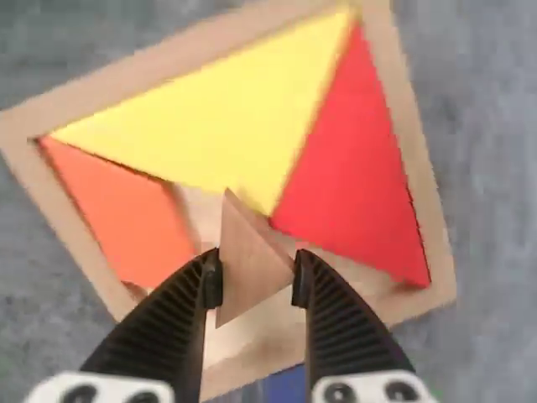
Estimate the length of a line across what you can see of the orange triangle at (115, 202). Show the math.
Real size ~ 2.5 cm
Edge pixels: (85, 220), (153, 180)
Size in pixels = sqrt((153 - 85)**2 + (220 - 180)**2) = 79 px
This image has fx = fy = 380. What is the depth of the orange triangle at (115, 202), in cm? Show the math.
Depth = focal length * real size / size in pixels = 380 * 2.5 / 79 = 12.0 cm
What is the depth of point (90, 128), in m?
0.11
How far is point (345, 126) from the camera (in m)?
0.12
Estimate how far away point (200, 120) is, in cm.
11.4
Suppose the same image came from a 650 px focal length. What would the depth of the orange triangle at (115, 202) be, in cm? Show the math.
Depth = focal length * real size / size in pixels = 650 * 2.5 / 79 = 20.6 cm
